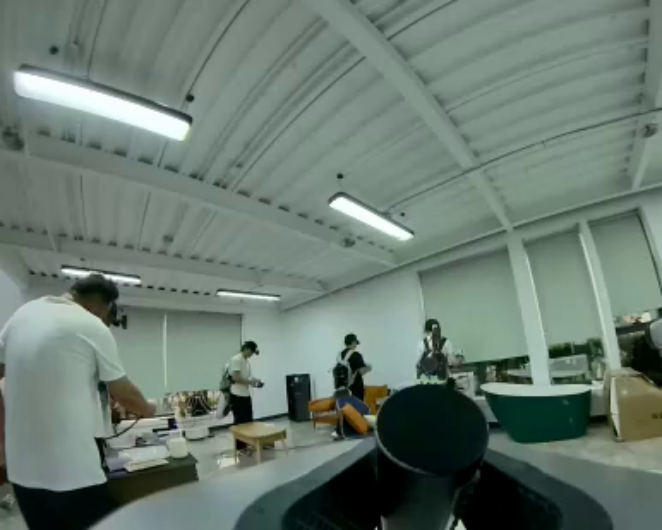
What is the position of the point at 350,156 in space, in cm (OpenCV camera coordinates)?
(13.9, -94.4, 227.4)

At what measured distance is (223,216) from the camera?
3081mm

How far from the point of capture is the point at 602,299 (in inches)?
76.32

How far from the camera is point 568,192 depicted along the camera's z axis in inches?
91.97

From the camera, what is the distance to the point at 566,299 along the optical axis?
236.2 cm

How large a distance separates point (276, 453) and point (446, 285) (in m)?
3.491

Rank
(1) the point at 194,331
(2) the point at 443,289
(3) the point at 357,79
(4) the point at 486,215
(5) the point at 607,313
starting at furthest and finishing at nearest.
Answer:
1. (1) the point at 194,331
2. (2) the point at 443,289
3. (4) the point at 486,215
4. (5) the point at 607,313
5. (3) the point at 357,79

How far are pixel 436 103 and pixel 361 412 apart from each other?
2840mm

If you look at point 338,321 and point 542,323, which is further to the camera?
point 338,321

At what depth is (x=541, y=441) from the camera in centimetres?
164.8

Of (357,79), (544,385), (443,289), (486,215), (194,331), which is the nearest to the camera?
(357,79)

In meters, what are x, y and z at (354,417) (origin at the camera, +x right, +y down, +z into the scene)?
(0.158, 1.480, 2.278)

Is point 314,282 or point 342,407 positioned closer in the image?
point 342,407

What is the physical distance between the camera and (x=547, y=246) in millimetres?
2700

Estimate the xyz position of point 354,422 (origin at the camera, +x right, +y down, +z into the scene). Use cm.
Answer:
(15.3, 152.4, 225.3)

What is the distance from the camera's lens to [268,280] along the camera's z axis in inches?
185.72

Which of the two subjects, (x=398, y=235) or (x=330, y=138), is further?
(x=398, y=235)

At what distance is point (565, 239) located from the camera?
254.0 centimetres

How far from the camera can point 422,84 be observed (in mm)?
1515

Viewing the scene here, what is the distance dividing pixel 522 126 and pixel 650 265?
2425 mm

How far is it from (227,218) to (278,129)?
4.739 feet

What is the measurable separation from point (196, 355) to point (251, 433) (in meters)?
2.627

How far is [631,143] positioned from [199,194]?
13.568 ft
